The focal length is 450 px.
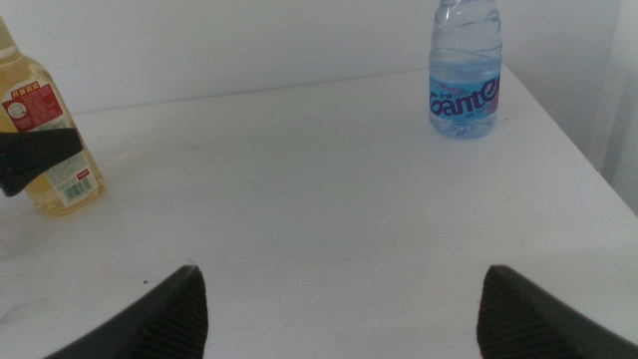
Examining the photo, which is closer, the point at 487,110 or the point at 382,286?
the point at 382,286

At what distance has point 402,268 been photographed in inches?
12.54

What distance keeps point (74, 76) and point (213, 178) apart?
314mm

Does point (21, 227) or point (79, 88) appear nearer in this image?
point (21, 227)

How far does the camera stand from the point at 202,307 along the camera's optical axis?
11.5 cm

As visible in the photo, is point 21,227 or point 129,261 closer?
point 129,261

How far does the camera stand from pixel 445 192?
382 mm

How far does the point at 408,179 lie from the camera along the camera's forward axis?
1.328 feet

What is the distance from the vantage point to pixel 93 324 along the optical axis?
0.314 meters

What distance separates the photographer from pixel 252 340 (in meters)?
0.286

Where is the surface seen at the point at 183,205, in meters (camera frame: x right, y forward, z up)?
(-0.119, 0.419, -0.022)

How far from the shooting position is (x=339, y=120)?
52.0cm

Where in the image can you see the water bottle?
[466,70]

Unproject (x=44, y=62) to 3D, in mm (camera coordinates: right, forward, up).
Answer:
(-360, 607, 160)

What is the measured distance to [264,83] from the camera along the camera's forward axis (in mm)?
623

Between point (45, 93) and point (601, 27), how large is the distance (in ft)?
2.096

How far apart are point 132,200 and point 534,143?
0.388 metres

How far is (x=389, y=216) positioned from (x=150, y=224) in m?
0.210
